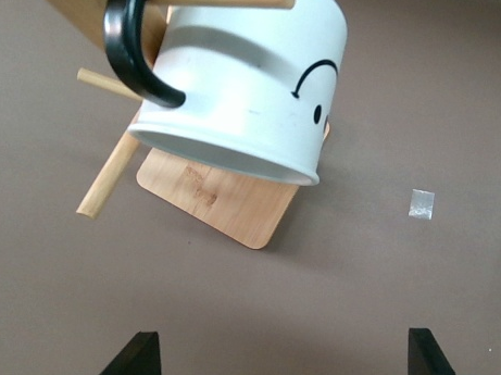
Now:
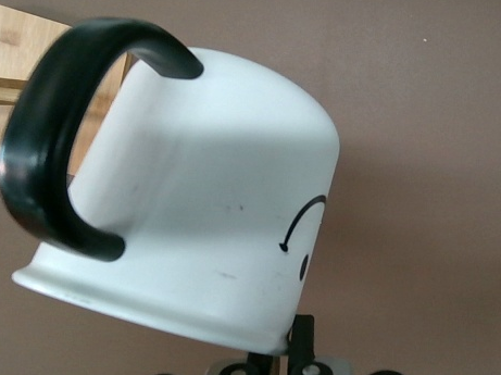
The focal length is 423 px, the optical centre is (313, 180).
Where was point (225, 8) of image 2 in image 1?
[431, 114]
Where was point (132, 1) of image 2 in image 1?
[343, 88]
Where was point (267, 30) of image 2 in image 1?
[468, 143]
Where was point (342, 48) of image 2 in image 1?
out of view
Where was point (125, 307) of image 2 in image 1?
moved
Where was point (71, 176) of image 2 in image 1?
[245, 238]
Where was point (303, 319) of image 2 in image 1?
on the gripper
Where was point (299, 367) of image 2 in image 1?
on the gripper
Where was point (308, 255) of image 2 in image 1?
moved
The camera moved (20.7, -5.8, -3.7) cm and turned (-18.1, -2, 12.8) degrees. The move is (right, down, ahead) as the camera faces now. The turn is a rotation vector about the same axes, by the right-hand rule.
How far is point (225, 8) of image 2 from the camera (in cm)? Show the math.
Match in image 1: (431, 114)
Lens distortion: small
Corrected for the turn = (431, 114) rotated by (18.1, 2, -12.8) degrees = (426, -67)
Parallax in x = 426 - 225 = 201 px
Pixels from centre = 426 - 313 = 113 px
Depth = (focal length × move right - pixels from centre × move ahead) / parallax = (423 × 20.7 - 113 × (-3.7)) / 201 = (8756.1 - (-418.1)) / 201 = 9174.2 / 201 = 45.6 cm
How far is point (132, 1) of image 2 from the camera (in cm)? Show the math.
Match in image 1: (343, 88)
Lens distortion: small
Corrected for the turn = (343, 88) rotated by (18.1, 2, -12.8) degrees = (323, -74)
Parallax in x = 323 - 132 = 191 px
Pixels from centre = 323 - 313 = 10 px
Depth = (focal length × move right - pixels from centre × move ahead) / parallax = (423 × 20.7 - 10 × (-3.7)) / 191 = (8756.1 - (-37)) / 191 = 8793.1 / 191 = 46.0 cm
